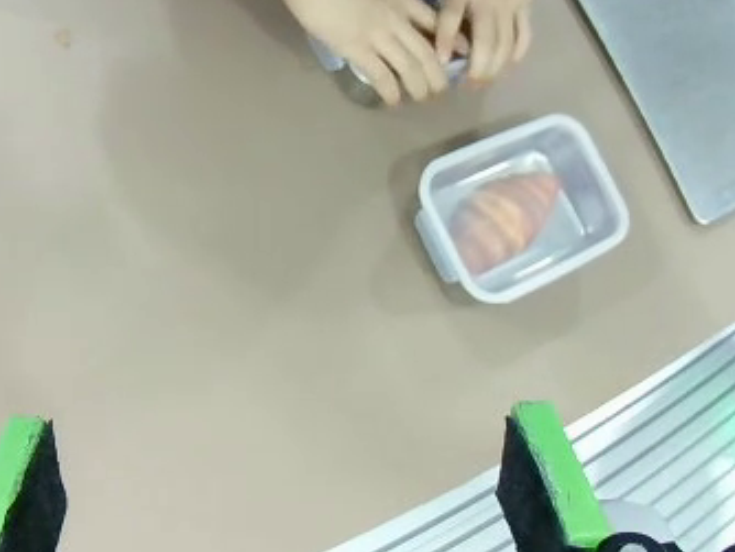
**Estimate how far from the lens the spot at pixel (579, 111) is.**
80.7 cm

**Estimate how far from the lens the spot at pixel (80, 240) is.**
61.8 cm

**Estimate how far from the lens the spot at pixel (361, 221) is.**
70.0 cm

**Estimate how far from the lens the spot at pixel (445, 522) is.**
80.3 cm

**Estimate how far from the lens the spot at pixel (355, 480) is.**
64.4 cm

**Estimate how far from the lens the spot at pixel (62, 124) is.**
63.2 cm

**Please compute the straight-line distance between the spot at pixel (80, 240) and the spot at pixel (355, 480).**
29.9 cm

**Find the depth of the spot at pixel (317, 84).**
71.9 cm

